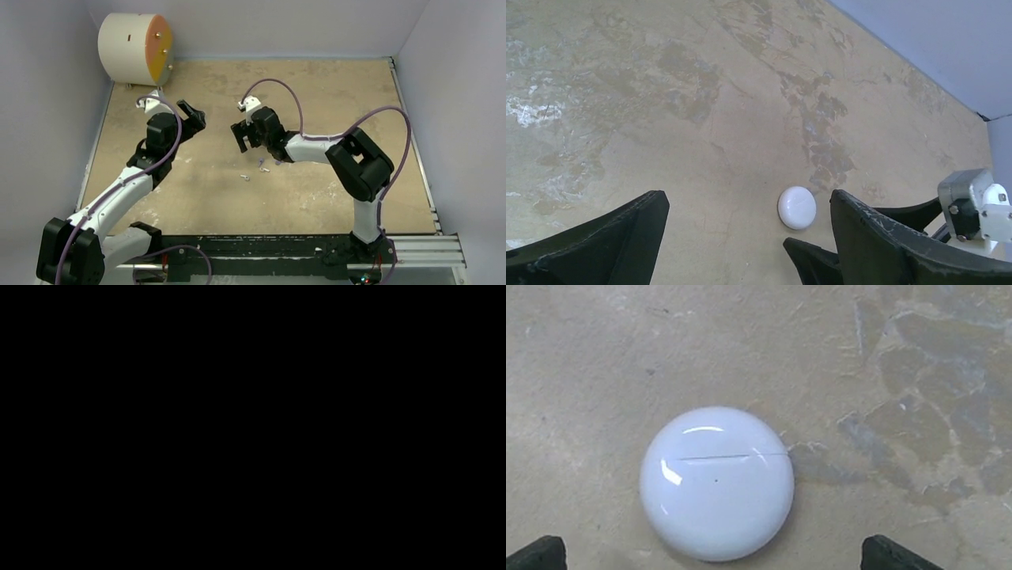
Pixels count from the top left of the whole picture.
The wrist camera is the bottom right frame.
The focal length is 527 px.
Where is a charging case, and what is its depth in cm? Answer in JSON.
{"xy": [715, 484], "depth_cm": 16.3}
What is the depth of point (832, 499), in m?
0.181
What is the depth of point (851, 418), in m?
0.183
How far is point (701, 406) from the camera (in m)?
0.184
